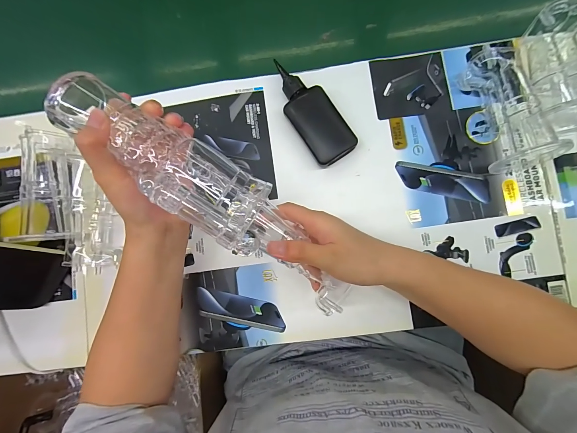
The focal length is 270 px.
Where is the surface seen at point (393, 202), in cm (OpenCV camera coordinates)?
(13.0, -1.7, 33.4)

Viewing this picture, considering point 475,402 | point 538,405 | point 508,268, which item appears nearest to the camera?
point 538,405

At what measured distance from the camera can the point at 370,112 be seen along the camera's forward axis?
1.133ft

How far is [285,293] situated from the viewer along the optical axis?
1.090 ft

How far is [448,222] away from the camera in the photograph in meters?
0.330

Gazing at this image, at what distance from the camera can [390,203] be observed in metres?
0.334

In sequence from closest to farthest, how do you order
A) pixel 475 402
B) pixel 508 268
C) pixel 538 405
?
pixel 538 405, pixel 475 402, pixel 508 268

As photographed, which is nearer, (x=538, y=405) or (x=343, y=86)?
(x=538, y=405)

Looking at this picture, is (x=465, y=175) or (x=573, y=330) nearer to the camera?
(x=573, y=330)

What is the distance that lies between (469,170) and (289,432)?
0.345 metres

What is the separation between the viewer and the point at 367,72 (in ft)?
1.147

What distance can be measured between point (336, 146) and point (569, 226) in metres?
0.291

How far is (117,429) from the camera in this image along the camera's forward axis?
0.240 m

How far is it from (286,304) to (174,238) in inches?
6.00

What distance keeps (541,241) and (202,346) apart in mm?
424

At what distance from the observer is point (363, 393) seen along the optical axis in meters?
0.272

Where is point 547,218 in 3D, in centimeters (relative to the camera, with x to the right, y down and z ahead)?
(31.0, 0.2, 32.3)

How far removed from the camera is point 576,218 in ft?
1.051

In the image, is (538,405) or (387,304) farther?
(387,304)

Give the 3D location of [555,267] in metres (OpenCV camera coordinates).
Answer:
(0.314, 0.060, 0.316)

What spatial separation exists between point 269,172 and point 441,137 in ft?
0.721

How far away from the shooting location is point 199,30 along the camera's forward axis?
0.593 meters

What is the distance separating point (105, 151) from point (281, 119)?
0.206 metres
